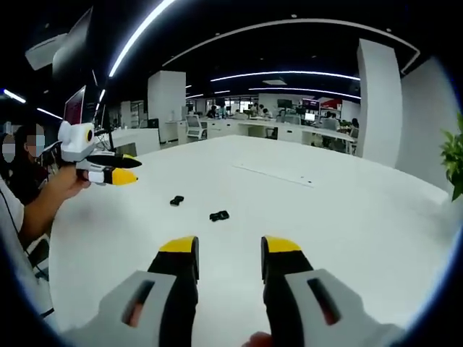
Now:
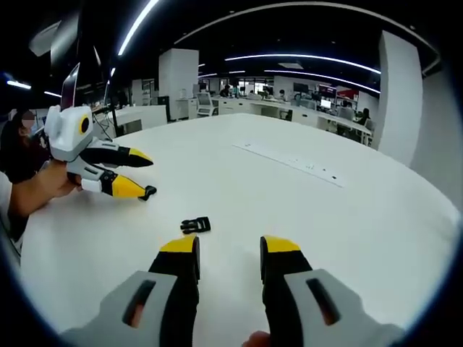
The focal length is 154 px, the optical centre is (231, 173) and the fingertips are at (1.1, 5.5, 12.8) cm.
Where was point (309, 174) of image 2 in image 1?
[298, 184]
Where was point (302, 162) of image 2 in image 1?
[290, 174]
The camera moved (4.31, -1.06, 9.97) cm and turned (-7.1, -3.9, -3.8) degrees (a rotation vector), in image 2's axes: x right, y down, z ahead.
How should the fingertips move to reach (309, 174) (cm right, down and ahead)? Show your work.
In image 1: (298, 184)
Lens distortion: small
Corrected for the turn = (298, 184) rotated by (7.1, 3.9, 3.8) degrees = (310, 170)
Disparity in y = 170 - 174 = -4 px, too small to triangulate
Depth by eye ≈ 27.6 cm
Right of the camera ≈ 15.6 cm
Down from the camera ≈ 0.2 cm
From the fingertips = (right, down, depth) - fingertips = (15.6, 0.2, 27.6) - (1.1, 5.5, 12.8) = (14.5, -5.3, 14.8) cm
Between the fingers? no
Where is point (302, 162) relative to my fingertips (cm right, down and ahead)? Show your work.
In image 1: (290, 174)
Lens distortion: small
Corrected for the turn = (290, 174) rotated by (7.1, 3.9, 3.8) degrees = (303, 159)
Disparity in y = 159 - 162 = -3 px, too small to triangulate
Depth by eye ≈ 32.3 cm
Right of the camera ≈ 16.1 cm
Down from the camera ≈ -2.5 cm
From the fingertips = (right, down, depth) - fingertips = (16.1, -2.5, 32.3) - (1.1, 5.5, 12.8) = (15.0, -8.0, 19.5) cm
Between the fingers? no
